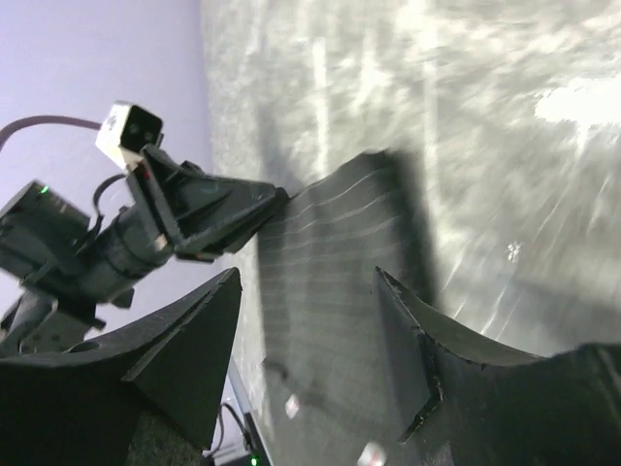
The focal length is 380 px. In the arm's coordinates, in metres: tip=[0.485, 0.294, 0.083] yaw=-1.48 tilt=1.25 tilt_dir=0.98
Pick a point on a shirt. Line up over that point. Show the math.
Shirt: pixel (335, 228)
Spot straight below the gripper: (429, 259)
Error right in the image: about -0.074 m
Error up in the image: about 0.000 m
Image right, in the arm's axes = (cos(yaw), sin(yaw)) = (cos(-1.48), sin(-1.48)) = (0.091, -0.996)
Image up, in the arm's axes = (-sin(yaw), cos(yaw)) = (0.996, 0.091)
Move = error right * image right + error up * image up = -0.074 * (0.091, -0.996) + 0.000 * (0.996, 0.091) = (-0.007, 0.074) m
Target = tip + move = (0.485, 0.294) + (-0.007, 0.074) = (0.478, 0.368) m
Distance to move = sqrt((-0.007)^2 + 0.074^2) = 0.074 m
Lined up to begin with (within 0.02 m)? 0.074 >= 0.02, so no
